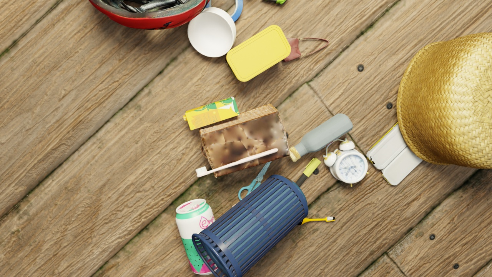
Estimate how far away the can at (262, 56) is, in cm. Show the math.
Endpoints: (231, 70), (285, 36)
Actual span ~ 14.1 cm
Span in the image = sqrt((285 - 231)**2 + (70 - 36)**2) = 64 px
Focal length ~ 350 px
Distance from the camera = focal length * actual span / span in the image = 350 * 14.1 / 64 = 77.1 cm
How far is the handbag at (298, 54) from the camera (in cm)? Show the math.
Endpoints: (289, 44), (328, 42)
Actual span ~ 9.4 cm
Span in the image = sqrt((328 - 289)**2 + (44 - 42)**2) = 39 px
Distance from the camera = focal length * actual span / span in the image = 350 * 9.4 / 39 = 84.4 cm
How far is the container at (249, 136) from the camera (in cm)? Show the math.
Endpoints: (204, 155), (284, 127)
Actual span ~ 19.5 cm
Span in the image = sqrt((284 - 204)**2 + (155 - 127)**2) = 85 px
Distance from the camera = focal length * actual span / span in the image = 350 * 19.5 / 85 = 80.3 cm
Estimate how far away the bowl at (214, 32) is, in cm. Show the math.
Endpoints: (211, 7), (211, 57)
Actual span ~ 11.1 cm
Span in the image = 57 - 7 = 50 px
Distance from the camera = focal length * actual span / span in the image = 350 * 11.1 / 50 = 77.7 cm
